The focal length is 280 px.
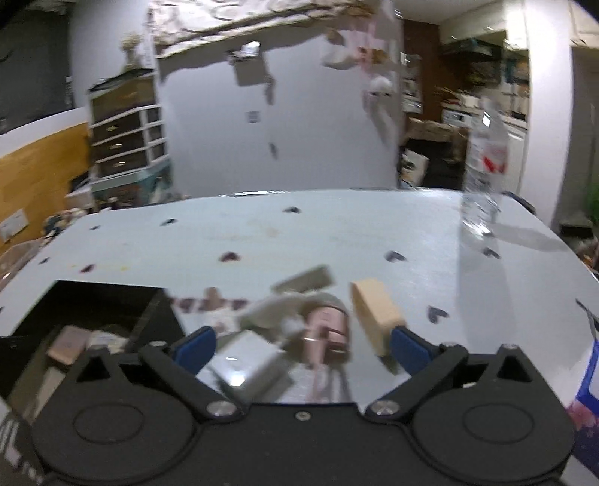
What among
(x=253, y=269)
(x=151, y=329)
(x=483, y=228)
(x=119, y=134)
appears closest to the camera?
(x=151, y=329)

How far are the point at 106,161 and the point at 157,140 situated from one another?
27.8 centimetres

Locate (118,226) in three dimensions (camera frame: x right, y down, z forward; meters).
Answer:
(-0.429, -0.074, 0.533)

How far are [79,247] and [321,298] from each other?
552 millimetres

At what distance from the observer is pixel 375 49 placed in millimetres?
907

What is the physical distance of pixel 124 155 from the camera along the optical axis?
1014 mm

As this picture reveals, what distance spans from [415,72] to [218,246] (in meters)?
3.354

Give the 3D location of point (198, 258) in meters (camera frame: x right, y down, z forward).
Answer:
(-0.162, 0.000, 0.398)

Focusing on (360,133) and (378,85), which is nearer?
(378,85)

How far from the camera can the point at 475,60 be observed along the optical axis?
2079 mm

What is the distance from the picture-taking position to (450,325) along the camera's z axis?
255mm

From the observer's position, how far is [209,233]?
0.462m

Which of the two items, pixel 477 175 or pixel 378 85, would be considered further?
pixel 378 85

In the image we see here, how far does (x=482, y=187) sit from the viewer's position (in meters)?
0.367

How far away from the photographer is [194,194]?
1341mm

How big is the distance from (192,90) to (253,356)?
131.2cm

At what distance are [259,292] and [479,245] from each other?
33.5cm

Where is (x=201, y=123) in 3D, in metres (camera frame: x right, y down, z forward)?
(-0.498, -0.648, 1.158)

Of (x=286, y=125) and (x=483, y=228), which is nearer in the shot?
(x=483, y=228)

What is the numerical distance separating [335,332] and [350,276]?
0.111 metres

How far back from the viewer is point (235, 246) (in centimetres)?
41.8

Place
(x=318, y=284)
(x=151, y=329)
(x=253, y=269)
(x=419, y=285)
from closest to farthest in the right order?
1. (x=151, y=329)
2. (x=318, y=284)
3. (x=419, y=285)
4. (x=253, y=269)

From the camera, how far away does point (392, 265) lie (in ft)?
1.152
